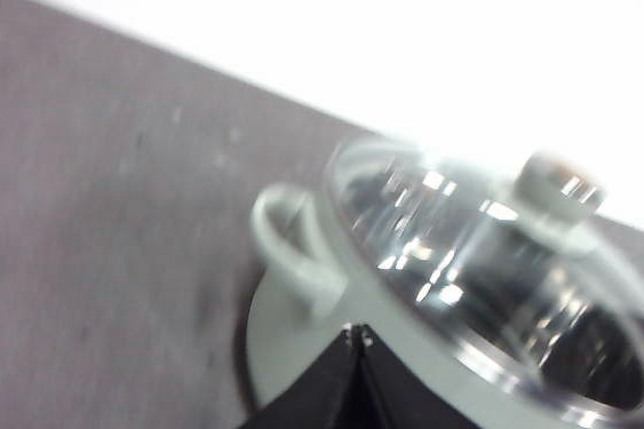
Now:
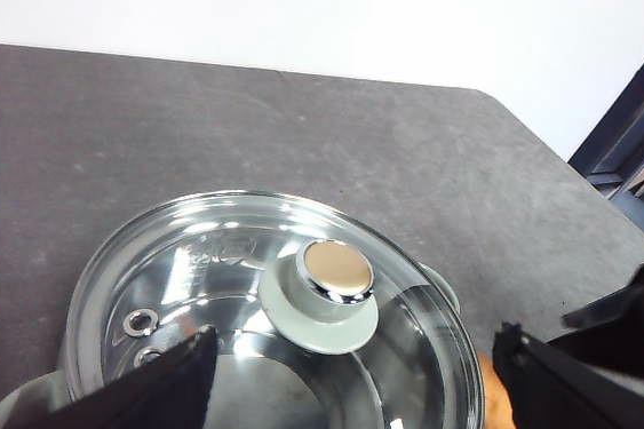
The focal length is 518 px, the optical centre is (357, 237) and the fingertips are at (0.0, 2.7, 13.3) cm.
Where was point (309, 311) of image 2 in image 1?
[540, 204]
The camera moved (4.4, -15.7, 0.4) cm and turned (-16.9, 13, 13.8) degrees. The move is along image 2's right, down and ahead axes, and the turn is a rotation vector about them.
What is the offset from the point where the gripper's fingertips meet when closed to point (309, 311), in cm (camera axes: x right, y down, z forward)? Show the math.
Match in image 1: (540, 204)
Lens distortion: small
Without the rotation = (540, 204) rotated by (16.9, -13, -13.8) degrees = (393, 19)
Disparity in y = 19 - 311 = -292 px
Pixels from centre = 19 - 237 = -218 px
Depth = (focal length · move down - pixels from centre · move ahead) / disparity = (518 · (-15.7) - (-218) · 0.4) / (-292) = (-8132.6 - (-87.2)) / (-292) = -8045.4 / (-292) = 27.6 cm
Right of the camera = (x - centre x) · depth / focal length = (309 - 357) · 27.6 / 518 = -2.6 cm
Down from the camera = (y - centre y) · depth / focal length = (311 - 237) · 27.6 / 518 = 3.9 cm
From the fingertips = (right, down, depth) - fingertips = (-2.6, 3.9, 27.6) - (0.0, 2.7, 13.3) = (-2.6, 1.2, 14.3) cm
Would closing now pinch that exact spot? no
